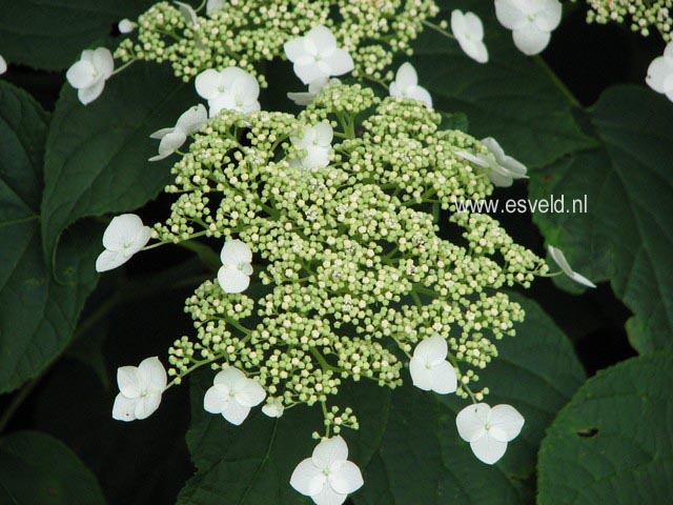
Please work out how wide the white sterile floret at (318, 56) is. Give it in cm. 1.8 cm
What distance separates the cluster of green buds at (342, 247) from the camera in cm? 33.9 cm
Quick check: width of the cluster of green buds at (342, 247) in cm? 10.9 cm
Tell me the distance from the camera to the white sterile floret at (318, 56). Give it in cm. 38.2 cm
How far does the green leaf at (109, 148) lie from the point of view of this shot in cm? 40.1 cm
